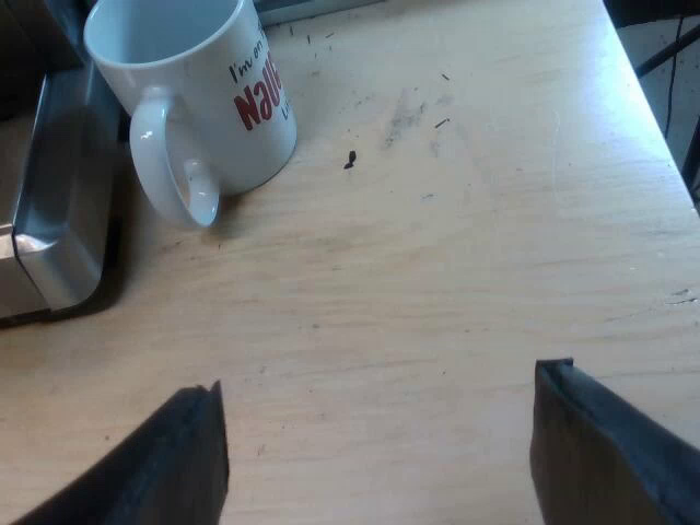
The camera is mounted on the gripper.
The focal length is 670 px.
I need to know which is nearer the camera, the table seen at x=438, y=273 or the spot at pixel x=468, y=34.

table seen at x=438, y=273

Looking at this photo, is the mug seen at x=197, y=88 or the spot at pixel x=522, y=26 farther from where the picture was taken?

spot at pixel x=522, y=26

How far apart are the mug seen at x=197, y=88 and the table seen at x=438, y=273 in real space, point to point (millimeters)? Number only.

143

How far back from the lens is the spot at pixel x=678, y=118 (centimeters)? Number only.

111.7

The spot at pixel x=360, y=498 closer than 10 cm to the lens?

No.

